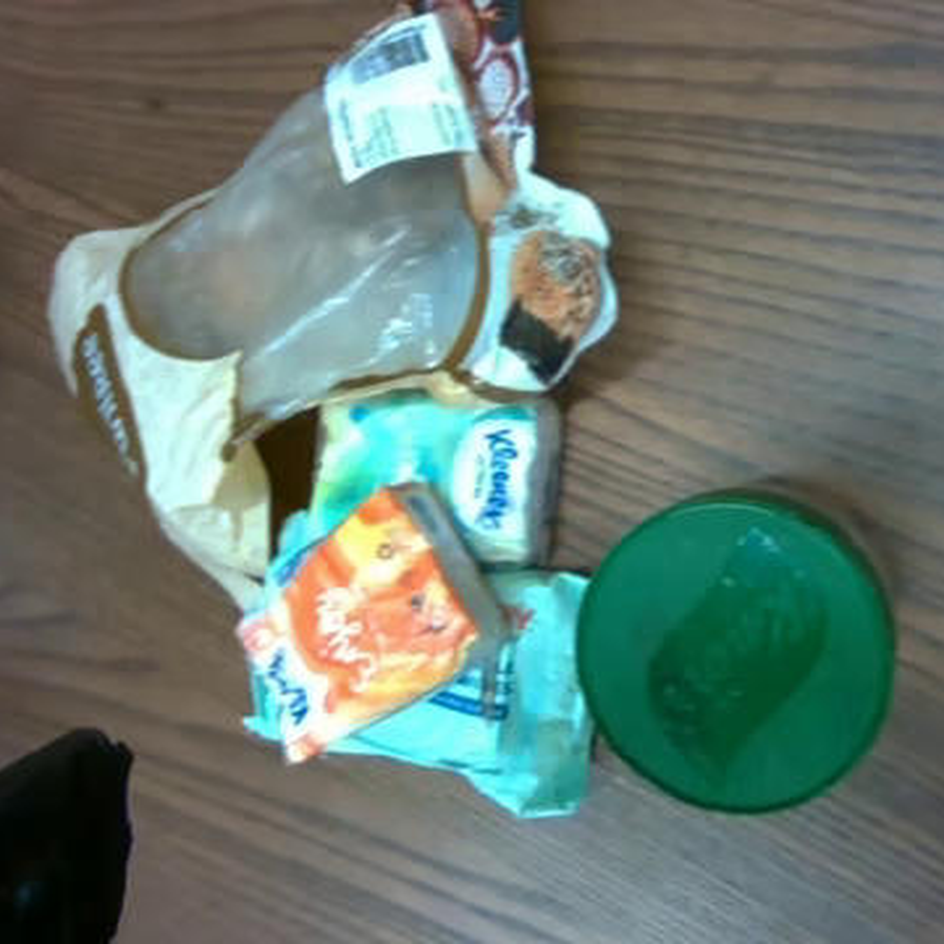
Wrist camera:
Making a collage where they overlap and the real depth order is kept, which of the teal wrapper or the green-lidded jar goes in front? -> the green-lidded jar
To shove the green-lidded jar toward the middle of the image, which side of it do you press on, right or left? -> right
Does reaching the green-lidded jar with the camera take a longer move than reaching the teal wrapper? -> no
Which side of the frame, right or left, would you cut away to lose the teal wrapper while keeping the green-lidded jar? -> left
